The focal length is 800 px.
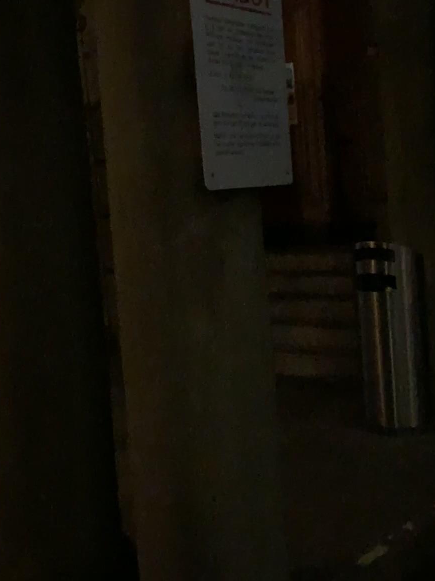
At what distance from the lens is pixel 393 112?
15.6ft

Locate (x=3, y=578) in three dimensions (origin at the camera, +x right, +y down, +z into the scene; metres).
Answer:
(-0.69, 0.92, 2.59)

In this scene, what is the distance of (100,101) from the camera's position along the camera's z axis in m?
2.06

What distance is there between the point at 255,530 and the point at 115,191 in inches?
37.3

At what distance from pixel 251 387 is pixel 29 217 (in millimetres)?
887

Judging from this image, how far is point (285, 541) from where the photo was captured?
89.4 inches

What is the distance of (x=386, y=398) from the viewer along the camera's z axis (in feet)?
14.7

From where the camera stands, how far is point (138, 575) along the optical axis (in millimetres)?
2217

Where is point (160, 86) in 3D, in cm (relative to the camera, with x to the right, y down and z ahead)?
(-14, -51, 196)

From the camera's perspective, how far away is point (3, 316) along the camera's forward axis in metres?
2.45

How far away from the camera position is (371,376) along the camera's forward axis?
176 inches

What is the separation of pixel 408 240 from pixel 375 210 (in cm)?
27

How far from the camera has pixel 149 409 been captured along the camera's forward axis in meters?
2.08

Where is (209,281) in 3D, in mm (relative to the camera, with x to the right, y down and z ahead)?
(-20, -22, 2023)

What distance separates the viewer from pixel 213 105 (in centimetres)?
192

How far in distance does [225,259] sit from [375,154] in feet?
9.89
